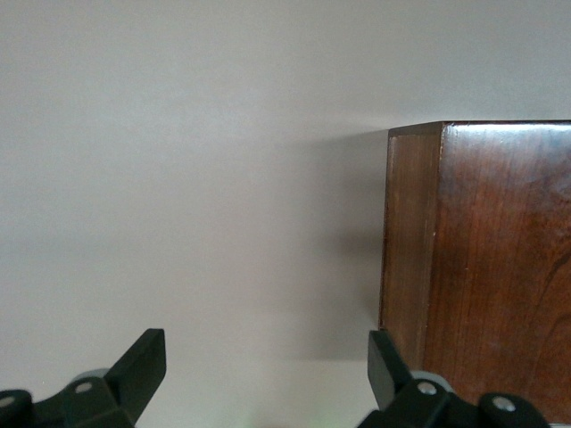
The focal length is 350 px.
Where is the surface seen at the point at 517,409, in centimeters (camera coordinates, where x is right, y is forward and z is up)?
(6.2, 9.4, -5.2)

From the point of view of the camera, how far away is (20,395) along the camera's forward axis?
0.320ft

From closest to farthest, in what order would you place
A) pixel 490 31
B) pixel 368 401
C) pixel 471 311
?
pixel 471 311, pixel 490 31, pixel 368 401

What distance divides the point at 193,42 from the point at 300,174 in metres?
0.261

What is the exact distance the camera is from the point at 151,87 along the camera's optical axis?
1.782 feet

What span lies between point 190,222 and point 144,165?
0.119 meters

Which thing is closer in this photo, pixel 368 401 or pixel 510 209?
pixel 510 209

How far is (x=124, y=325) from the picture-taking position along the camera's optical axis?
2.069ft

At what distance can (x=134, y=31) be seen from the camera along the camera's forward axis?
52.7 cm

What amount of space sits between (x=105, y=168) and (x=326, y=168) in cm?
36.6

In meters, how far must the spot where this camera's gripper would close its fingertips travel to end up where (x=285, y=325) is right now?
0.472

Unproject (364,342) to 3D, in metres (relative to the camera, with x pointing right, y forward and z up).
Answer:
(0.137, 0.620, -0.225)

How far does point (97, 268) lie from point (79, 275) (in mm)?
37

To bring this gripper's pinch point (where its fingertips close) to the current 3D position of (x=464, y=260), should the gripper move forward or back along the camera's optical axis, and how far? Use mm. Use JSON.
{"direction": "forward", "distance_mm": 199}

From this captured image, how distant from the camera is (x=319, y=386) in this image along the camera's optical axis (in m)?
0.641

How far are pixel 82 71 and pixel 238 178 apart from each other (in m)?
0.297

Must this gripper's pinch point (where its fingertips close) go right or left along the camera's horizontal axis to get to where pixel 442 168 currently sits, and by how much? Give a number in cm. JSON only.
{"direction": "right", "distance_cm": 16.5}

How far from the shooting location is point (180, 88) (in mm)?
542

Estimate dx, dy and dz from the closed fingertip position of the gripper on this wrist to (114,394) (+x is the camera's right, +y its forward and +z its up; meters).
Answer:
(-0.045, -0.055, 0.006)

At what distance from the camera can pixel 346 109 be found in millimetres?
539

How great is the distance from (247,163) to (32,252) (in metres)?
0.418

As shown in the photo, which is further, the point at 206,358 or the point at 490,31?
the point at 206,358

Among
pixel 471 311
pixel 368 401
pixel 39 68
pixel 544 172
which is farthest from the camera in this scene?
pixel 368 401

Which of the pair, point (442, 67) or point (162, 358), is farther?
point (442, 67)

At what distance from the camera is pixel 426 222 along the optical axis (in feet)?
1.252

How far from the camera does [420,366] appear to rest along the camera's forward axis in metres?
0.398

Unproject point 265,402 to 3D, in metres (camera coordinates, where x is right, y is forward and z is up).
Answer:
(-0.043, 0.653, -0.351)
